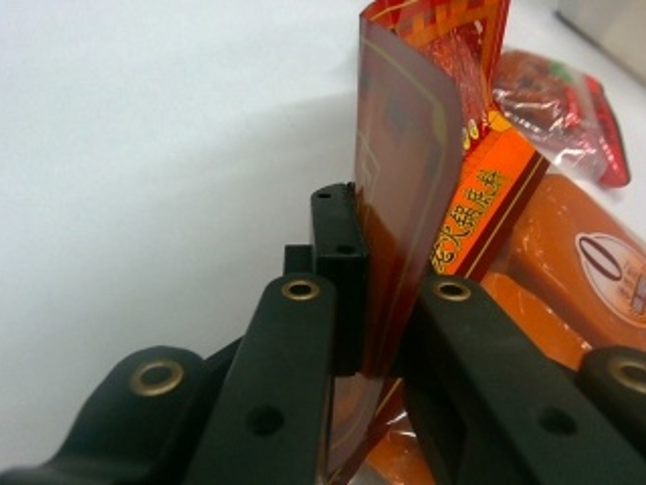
<question>Estimate depth: the spot at pixel <103, 221>.</question>
<answer>14.4 centimetres.</answer>
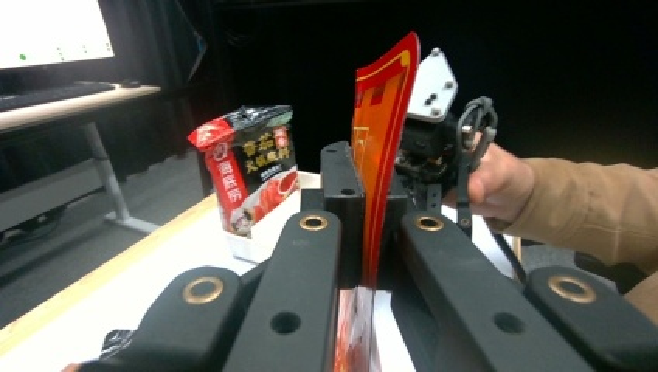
<question>Estimate depth: the spot at pixel <598, 25>.</question>
<answer>84.8 centimetres.</answer>
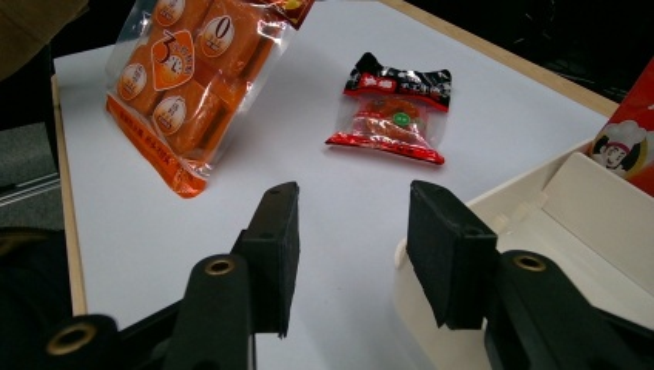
<question>Estimate depth: the spot at pixel <634, 233>.</question>
<answer>21.9 centimetres.</answer>
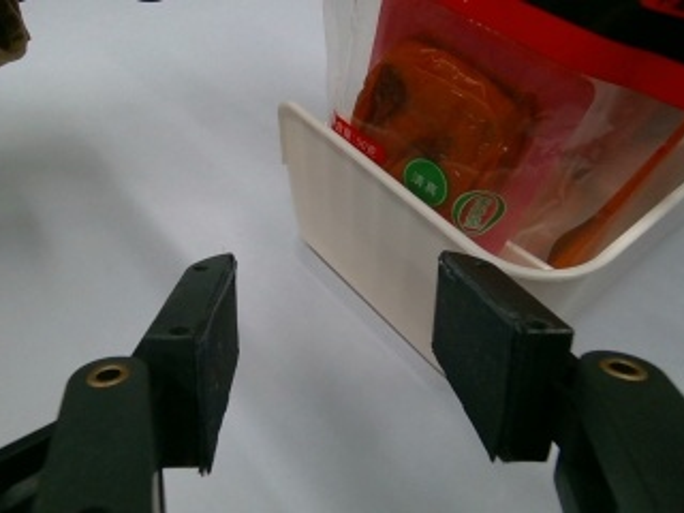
<question>Estimate depth: the spot at pixel <385, 266>.</question>
<answer>18.5 centimetres.</answer>
